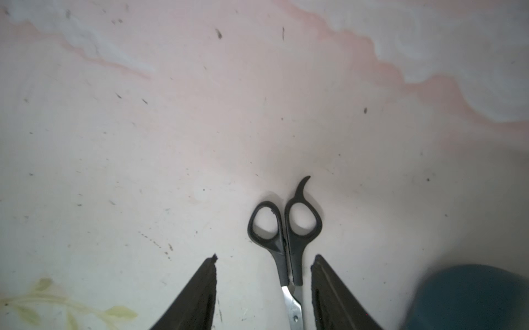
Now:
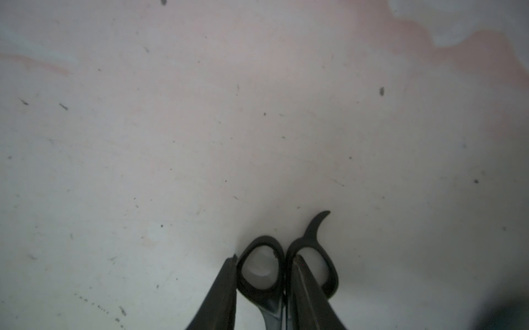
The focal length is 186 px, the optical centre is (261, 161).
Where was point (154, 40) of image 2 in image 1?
[210, 61]
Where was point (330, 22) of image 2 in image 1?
[333, 59]
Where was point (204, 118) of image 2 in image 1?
[240, 118]
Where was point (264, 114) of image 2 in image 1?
[282, 119]
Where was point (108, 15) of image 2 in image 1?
[181, 42]
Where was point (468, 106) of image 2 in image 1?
[426, 126]
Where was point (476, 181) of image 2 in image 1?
[428, 179]
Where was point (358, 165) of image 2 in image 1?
[345, 161]
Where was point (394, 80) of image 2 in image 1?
[374, 103]
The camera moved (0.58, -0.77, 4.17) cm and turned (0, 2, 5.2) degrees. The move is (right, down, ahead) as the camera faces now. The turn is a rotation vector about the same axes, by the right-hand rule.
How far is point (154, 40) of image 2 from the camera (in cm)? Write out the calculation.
In image 1: (210, 61)
Lens distortion: small, but non-square pixels can throw off triangulation
Estimated depth ≈ 9.3 cm
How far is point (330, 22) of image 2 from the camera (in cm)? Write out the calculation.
In image 1: (333, 59)
Lens distortion: small, but non-square pixels can throw off triangulation
Estimated depth ≈ 9.0 cm
